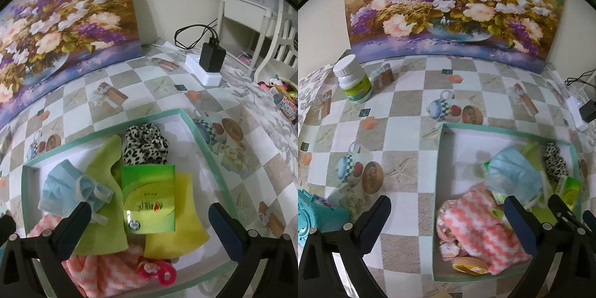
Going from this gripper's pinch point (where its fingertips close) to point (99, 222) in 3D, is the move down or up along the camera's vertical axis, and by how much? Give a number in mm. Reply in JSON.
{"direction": "down", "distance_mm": 24}

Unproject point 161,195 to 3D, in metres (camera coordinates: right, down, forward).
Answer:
(0.011, 0.040, 0.116)

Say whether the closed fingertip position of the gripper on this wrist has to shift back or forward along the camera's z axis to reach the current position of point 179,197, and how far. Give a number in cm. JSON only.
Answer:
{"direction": "forward", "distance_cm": 1.9}

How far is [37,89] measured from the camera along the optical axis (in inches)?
11.47

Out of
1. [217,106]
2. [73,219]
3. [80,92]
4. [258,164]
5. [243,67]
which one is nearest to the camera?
[73,219]

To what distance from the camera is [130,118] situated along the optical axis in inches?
9.53

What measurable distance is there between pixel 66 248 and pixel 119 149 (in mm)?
152

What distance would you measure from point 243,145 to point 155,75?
0.785 ft

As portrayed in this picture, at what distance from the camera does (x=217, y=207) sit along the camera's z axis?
0.284ft

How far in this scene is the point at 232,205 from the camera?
0.14 metres

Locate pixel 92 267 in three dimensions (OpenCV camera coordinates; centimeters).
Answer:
(-6.3, 12.7, 10.3)

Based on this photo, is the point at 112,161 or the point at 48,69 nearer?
the point at 112,161

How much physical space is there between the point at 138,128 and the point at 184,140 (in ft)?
0.24

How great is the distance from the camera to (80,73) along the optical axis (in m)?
0.33

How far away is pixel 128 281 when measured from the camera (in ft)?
0.35

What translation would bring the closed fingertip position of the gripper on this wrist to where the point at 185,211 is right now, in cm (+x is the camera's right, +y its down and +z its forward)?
(3.9, 1.9, 1.2)

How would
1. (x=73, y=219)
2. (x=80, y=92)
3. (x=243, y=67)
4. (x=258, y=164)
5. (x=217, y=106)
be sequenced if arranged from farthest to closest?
(x=243, y=67), (x=80, y=92), (x=217, y=106), (x=258, y=164), (x=73, y=219)

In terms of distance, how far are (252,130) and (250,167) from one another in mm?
89

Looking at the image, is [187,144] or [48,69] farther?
[48,69]

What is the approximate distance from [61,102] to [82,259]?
0.33m

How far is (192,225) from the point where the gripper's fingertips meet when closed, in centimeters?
5.8

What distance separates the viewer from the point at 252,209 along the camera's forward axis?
16.2 centimetres

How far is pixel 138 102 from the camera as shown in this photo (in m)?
0.26

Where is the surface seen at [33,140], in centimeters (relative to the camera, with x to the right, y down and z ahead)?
(-25.8, -2.6, 23.8)

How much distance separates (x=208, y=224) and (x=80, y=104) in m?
0.32

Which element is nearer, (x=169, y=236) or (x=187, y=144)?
(x=169, y=236)

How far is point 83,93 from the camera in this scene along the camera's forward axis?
0.936ft
